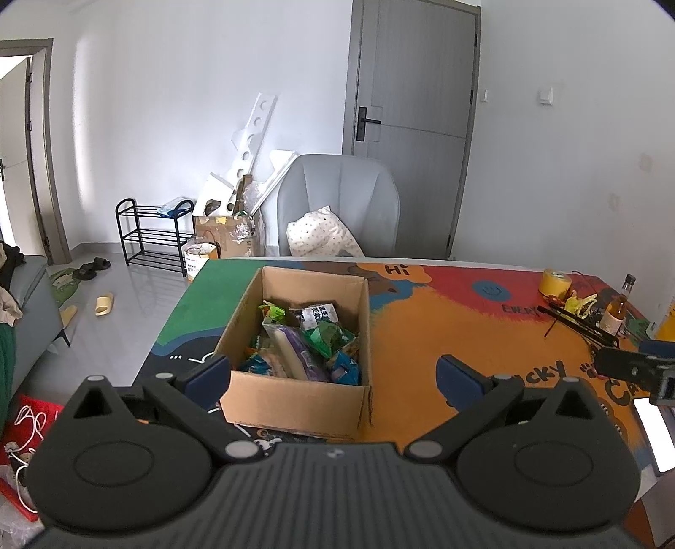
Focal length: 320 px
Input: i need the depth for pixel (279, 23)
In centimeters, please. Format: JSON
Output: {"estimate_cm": 148.4}
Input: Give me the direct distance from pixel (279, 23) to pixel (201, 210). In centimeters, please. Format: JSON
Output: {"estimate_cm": 134.1}
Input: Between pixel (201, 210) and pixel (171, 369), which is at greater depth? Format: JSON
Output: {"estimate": "pixel (201, 210)"}
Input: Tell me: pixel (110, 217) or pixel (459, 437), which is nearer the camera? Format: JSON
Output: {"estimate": "pixel (459, 437)"}
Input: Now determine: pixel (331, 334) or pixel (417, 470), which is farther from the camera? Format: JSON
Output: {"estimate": "pixel (331, 334)"}
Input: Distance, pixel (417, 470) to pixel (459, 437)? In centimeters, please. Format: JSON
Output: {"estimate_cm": 1.7}
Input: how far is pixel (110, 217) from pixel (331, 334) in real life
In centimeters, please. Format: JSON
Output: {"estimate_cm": 259.2}
